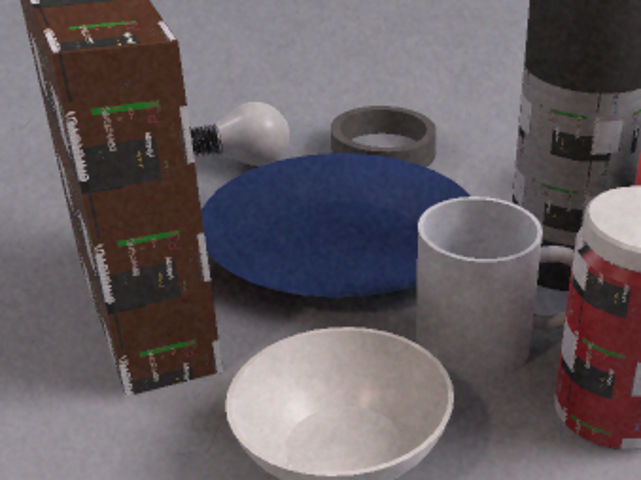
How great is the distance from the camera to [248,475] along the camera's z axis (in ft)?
1.778

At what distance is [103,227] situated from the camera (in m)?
0.544

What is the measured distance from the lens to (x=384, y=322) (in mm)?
656

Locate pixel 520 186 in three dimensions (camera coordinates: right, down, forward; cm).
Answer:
(14.1, -3.9, 66.8)

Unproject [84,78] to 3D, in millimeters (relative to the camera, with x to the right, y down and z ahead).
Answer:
(-110, -77, 501)

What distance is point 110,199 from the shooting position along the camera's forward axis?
1.761 feet

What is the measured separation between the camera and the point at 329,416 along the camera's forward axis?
57.3 centimetres

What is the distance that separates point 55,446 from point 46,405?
3.8 cm

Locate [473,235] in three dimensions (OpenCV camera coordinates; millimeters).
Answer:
(100, -4, 626)

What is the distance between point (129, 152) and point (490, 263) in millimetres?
203

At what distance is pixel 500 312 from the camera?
0.570 m

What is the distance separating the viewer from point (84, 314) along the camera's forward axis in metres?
0.678

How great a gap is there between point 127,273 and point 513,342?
230 millimetres

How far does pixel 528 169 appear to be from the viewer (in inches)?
25.69

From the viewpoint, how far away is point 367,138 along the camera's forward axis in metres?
0.895
